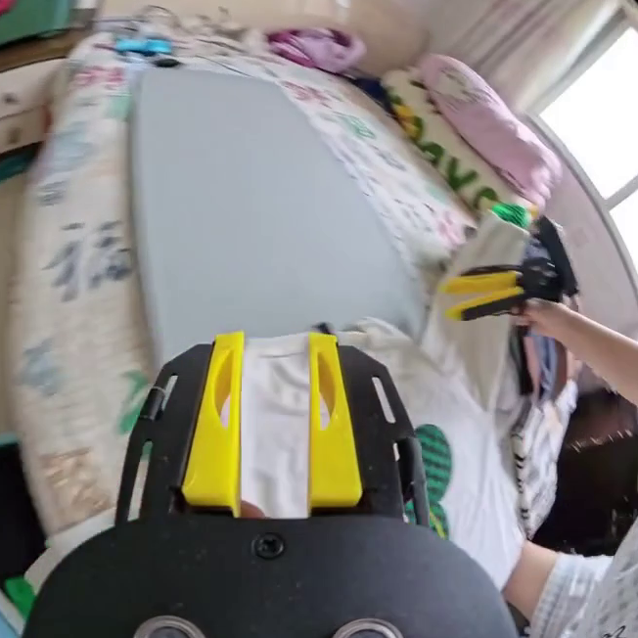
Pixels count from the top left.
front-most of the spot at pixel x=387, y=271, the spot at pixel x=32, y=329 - the spot at pixel x=32, y=329
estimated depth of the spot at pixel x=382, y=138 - 925 mm
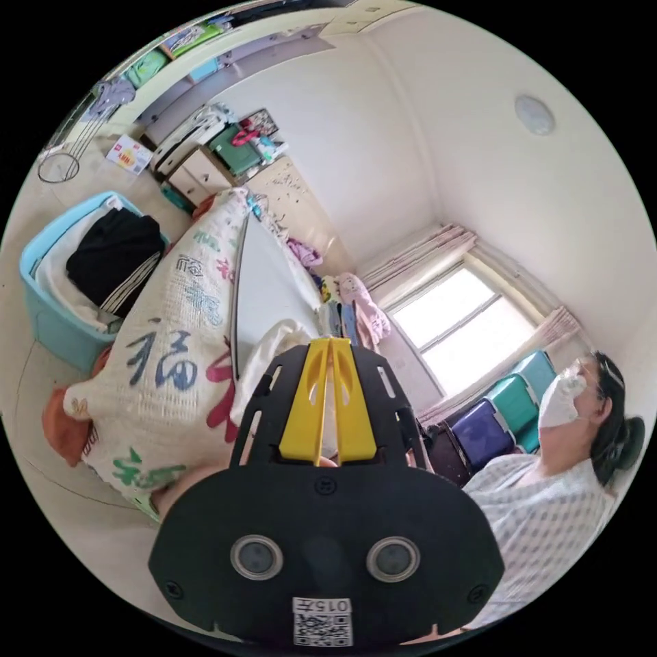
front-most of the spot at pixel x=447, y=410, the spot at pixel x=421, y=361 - the spot at pixel x=447, y=410
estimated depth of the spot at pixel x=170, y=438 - 156 mm
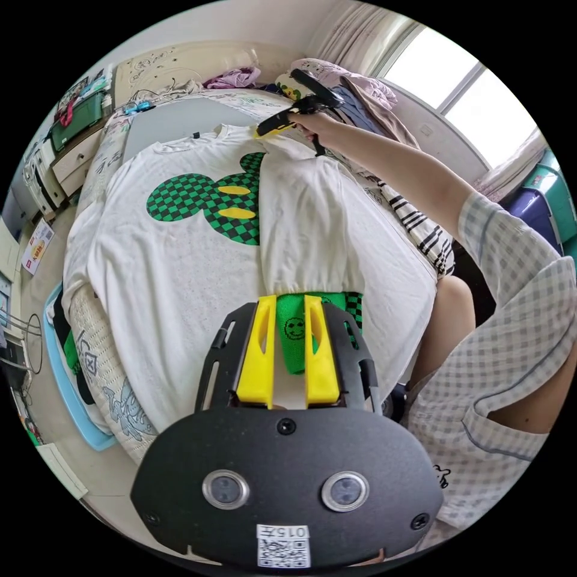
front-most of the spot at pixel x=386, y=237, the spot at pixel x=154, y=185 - the spot at pixel x=154, y=185
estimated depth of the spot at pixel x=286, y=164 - 312 mm
